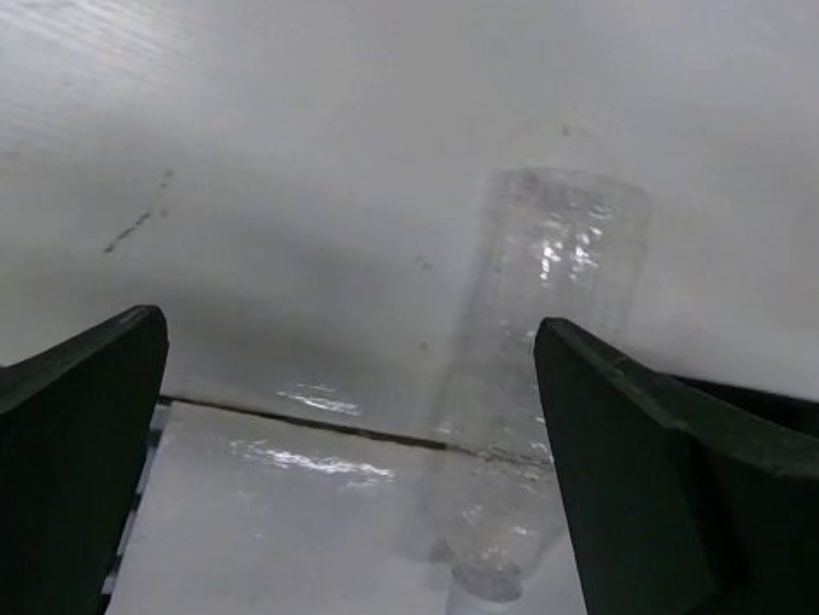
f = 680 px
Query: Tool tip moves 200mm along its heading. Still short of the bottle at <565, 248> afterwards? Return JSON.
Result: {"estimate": false}
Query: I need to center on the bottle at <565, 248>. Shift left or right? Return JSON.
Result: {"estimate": "right"}
